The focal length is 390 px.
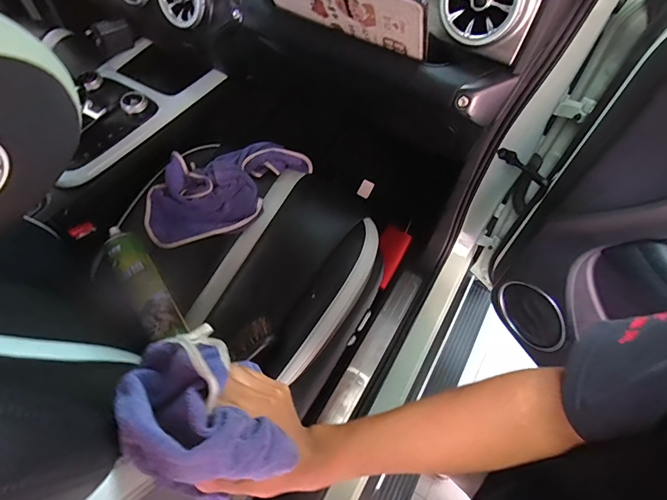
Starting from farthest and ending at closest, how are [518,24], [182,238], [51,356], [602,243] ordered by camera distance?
1. [182,238]
2. [602,243]
3. [518,24]
4. [51,356]

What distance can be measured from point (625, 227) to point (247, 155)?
678 mm

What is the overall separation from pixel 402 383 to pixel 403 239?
38.4 cm

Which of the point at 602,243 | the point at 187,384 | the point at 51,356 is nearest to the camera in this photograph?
the point at 187,384

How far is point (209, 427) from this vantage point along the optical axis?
26.1 cm

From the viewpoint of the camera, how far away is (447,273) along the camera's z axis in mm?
1010

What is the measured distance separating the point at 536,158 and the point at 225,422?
0.858 metres

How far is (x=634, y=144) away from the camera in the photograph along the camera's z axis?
0.540 metres

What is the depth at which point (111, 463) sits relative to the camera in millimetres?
254

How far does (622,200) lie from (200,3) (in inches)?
29.75

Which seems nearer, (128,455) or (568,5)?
(128,455)

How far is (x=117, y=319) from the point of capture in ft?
2.311

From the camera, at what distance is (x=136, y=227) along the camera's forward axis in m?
0.759

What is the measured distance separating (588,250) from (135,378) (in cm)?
73.0

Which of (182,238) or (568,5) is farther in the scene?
(182,238)

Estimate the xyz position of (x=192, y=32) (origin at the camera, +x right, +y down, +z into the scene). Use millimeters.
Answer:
(-260, -401, 712)

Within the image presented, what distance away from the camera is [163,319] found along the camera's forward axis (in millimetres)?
664

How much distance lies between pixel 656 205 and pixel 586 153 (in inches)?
4.77

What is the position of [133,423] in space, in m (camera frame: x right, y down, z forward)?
(-0.131, 0.113, 0.252)

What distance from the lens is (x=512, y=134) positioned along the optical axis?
849 mm

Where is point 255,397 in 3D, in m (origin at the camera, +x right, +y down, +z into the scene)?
(-0.068, 0.128, 0.336)

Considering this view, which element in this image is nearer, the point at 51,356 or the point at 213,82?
the point at 51,356

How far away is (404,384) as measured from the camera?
0.989 metres
